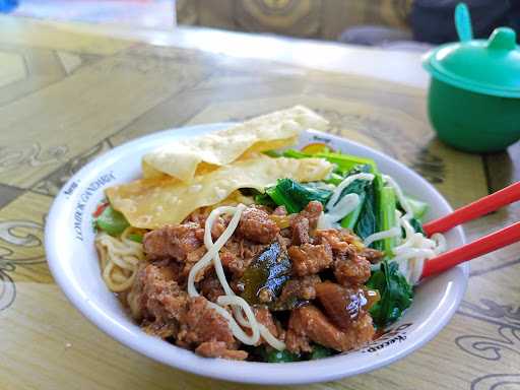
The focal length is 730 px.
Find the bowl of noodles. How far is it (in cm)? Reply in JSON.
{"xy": [256, 252], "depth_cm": 31.6}
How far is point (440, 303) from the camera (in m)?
0.311
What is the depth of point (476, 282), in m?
0.366
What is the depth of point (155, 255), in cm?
32.8
